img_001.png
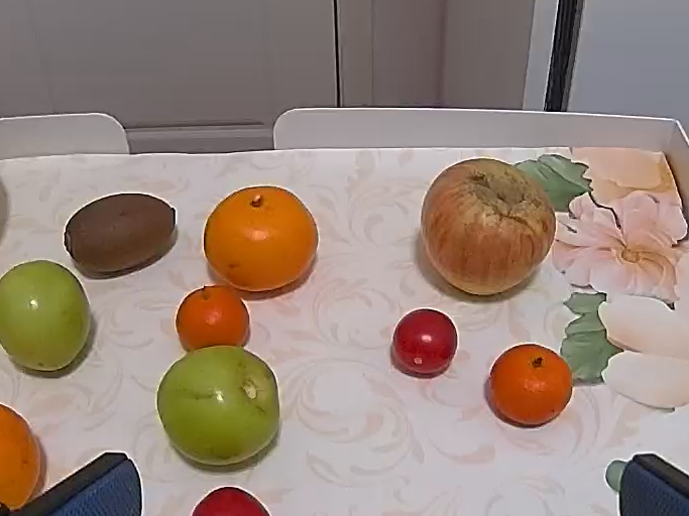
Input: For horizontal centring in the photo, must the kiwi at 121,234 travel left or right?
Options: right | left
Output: right
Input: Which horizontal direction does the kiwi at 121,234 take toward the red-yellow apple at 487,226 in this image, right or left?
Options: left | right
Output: right
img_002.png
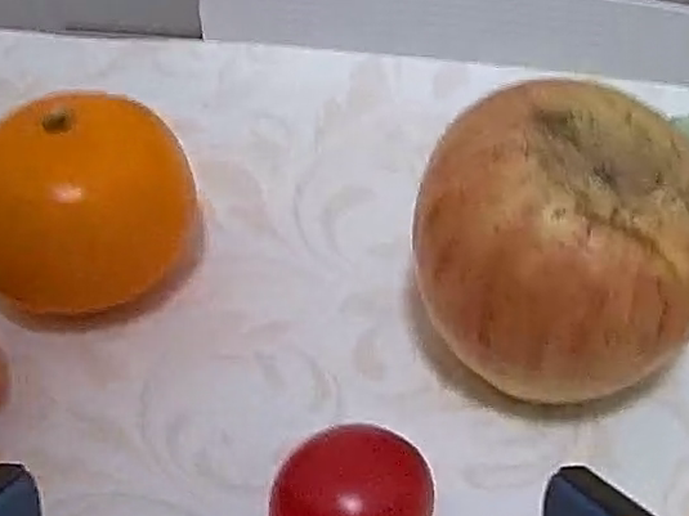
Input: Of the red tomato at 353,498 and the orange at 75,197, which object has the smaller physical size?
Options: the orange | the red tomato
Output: the red tomato
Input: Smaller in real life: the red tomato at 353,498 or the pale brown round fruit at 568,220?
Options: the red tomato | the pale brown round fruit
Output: the red tomato
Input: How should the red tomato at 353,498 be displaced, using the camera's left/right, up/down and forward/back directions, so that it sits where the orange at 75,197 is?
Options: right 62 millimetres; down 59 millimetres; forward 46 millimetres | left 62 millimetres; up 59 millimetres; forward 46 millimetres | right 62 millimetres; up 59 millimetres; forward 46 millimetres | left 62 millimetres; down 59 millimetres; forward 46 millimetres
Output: left 62 millimetres; up 59 millimetres; forward 46 millimetres
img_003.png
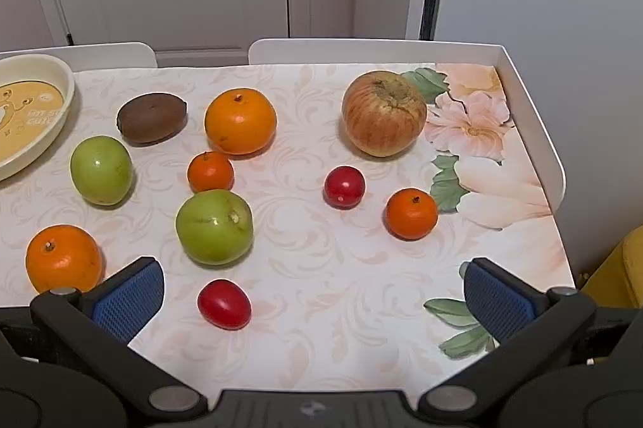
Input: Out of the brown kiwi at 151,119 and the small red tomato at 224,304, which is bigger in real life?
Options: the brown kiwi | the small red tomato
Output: the brown kiwi
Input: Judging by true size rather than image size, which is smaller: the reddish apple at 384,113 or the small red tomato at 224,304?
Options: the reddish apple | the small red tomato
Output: the small red tomato
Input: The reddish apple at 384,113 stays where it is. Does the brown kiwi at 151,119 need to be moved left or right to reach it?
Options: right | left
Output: right
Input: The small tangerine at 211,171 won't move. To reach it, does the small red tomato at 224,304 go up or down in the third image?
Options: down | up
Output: up
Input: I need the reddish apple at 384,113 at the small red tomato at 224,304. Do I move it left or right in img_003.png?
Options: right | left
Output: left
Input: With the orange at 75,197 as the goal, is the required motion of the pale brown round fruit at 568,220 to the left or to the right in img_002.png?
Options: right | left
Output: left
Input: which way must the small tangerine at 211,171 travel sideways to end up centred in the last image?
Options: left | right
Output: right
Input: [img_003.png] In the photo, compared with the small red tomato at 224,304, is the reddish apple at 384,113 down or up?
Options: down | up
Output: up
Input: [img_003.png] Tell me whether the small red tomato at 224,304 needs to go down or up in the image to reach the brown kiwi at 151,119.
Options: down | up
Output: up
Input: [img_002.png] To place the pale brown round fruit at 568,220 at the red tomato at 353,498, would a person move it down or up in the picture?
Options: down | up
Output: down
